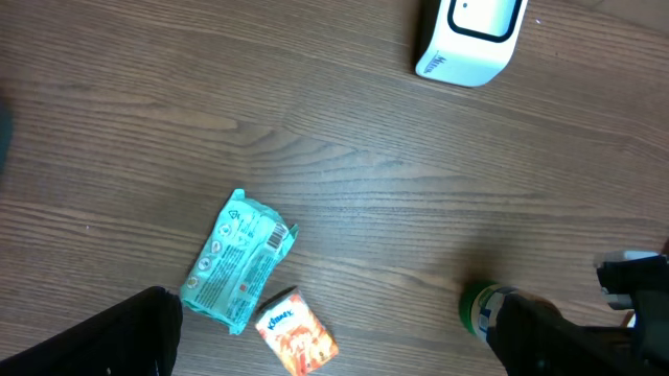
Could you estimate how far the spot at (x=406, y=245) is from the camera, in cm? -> 38.0 centimeters
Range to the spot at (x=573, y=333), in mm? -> 69 millimeters
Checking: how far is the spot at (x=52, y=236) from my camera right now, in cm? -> 32.2 centimeters
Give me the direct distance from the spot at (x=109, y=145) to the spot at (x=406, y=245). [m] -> 0.325 meters
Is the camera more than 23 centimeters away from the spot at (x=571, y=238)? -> Yes
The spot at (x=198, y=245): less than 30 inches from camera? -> Yes
